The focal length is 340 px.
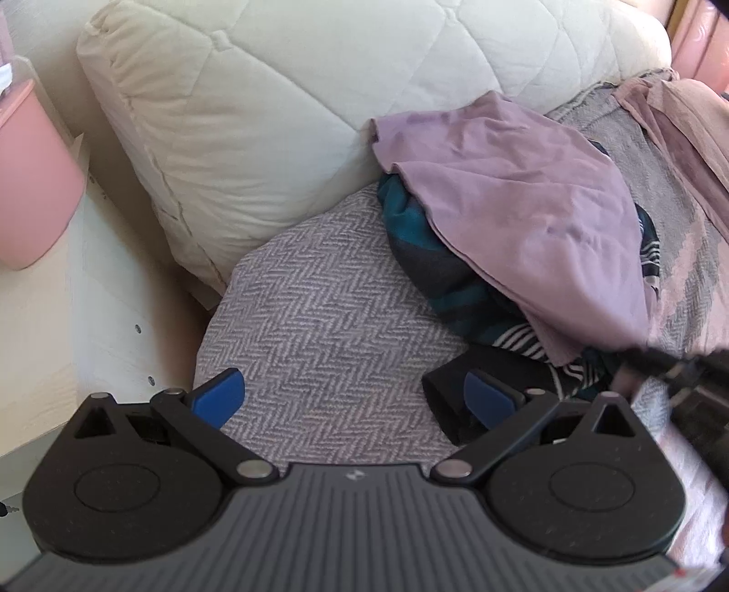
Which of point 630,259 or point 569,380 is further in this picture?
point 630,259

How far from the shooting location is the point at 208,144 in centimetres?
25.1

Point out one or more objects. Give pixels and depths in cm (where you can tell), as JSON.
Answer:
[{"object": "large cream quilted pillow", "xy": [254, 114], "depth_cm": 24.1}, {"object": "pink container", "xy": [31, 182]}, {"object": "lilac cloth", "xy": [524, 200], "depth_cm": 26.3}, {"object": "pale bedside table", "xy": [81, 310], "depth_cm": 19.6}, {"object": "small black garment", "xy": [444, 396], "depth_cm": 23.6}, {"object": "grey herringbone bedcover", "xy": [328, 328], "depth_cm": 27.7}]

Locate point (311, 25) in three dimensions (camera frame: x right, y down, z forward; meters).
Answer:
(-0.034, -0.208, 0.206)

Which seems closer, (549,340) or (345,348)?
(549,340)

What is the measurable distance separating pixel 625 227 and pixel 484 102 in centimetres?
20.7

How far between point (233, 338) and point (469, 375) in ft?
0.757

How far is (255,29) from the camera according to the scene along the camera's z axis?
0.192 metres

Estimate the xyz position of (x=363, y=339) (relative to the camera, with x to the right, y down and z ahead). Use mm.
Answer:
(7, 40, 271)

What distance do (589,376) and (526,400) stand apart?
19.4 cm

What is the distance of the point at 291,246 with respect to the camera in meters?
0.318

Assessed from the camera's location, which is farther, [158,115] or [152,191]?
[152,191]

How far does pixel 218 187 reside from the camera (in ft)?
0.944

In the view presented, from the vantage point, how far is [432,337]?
26.5 centimetres

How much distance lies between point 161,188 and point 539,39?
0.482 m

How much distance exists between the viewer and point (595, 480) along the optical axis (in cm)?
4.6

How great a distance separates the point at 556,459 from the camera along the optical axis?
5.6cm

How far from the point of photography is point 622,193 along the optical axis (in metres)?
0.274
